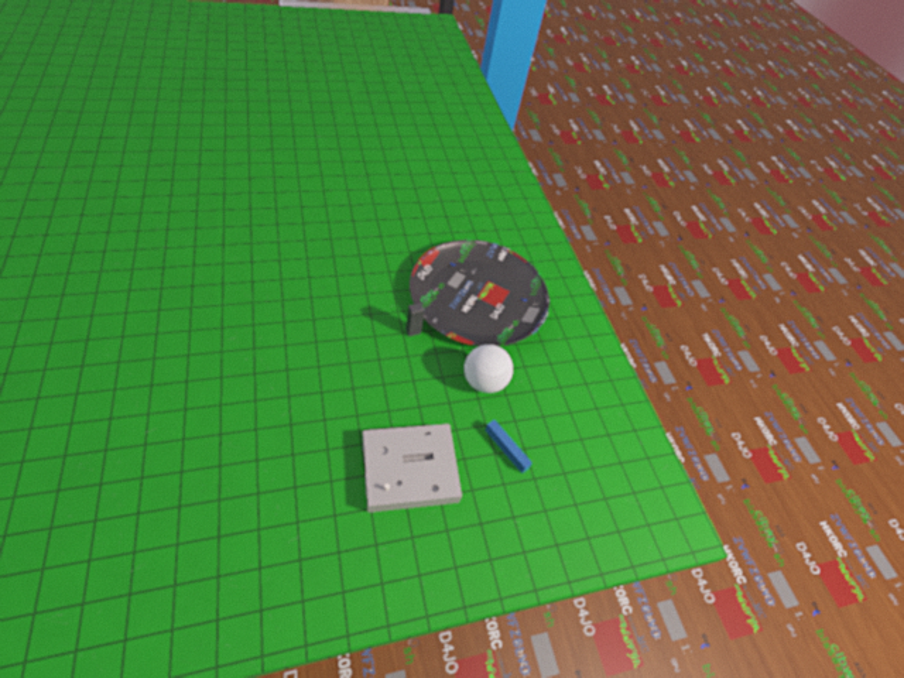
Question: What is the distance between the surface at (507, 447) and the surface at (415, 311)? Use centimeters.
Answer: 22.8

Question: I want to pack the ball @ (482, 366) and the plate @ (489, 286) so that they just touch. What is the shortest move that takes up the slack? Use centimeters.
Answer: 1.7

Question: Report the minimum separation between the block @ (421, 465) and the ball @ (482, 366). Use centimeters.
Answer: 6.7

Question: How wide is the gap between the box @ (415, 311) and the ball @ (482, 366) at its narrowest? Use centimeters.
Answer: 8.8

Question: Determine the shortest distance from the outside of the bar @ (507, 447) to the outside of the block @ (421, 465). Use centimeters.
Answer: 5.3

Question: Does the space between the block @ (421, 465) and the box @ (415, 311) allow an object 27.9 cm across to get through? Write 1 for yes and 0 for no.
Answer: 0

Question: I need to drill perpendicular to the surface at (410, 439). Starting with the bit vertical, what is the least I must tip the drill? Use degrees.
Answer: 0

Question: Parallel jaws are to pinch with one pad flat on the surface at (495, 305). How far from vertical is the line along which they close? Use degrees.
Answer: 0

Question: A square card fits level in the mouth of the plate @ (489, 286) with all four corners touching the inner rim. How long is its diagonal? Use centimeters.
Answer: 22.3

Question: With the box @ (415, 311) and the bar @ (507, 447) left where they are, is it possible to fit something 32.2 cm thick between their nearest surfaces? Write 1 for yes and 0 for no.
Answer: 0

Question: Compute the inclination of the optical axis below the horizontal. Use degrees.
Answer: 52

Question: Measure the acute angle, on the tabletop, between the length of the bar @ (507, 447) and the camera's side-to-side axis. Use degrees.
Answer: 52

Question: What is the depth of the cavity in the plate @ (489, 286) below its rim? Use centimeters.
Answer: 1.7

